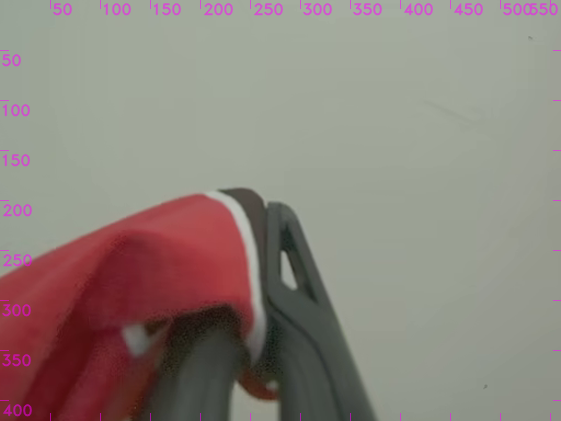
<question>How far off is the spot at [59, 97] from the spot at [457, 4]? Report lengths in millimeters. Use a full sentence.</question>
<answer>A string stretched from the spot at [457, 4] to the spot at [59, 97] would measure 354mm.</answer>
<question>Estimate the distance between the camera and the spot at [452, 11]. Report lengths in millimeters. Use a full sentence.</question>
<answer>The spot at [452, 11] sits 480mm from the camera.</answer>
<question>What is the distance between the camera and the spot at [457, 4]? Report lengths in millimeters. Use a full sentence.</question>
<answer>Seen from the camera, the spot at [457, 4] lies at a depth of 479mm.</answer>
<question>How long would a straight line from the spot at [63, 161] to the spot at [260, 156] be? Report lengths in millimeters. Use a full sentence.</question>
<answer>From the spot at [63, 161] to the spot at [260, 156] it is 166mm.</answer>
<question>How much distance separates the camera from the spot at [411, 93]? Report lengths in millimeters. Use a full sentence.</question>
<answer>Relative to the camera, the spot at [411, 93] sits at a depth of 493mm.</answer>
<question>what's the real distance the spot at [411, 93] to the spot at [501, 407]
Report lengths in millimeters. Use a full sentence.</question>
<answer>The Euclidean distance from the spot at [411, 93] to the spot at [501, 407] measures 331mm.</answer>
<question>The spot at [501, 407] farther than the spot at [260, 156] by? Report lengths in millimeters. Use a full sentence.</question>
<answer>The depth of the spot at [501, 407] exceeds that of the spot at [260, 156] by 79mm.</answer>
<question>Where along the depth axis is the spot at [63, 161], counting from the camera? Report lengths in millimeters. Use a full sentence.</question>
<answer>The spot at [63, 161] lies at roughly 421mm from the camera.</answer>
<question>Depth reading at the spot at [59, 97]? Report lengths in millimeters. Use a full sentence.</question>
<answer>The camera is separated from the spot at [59, 97] by 411mm.</answer>
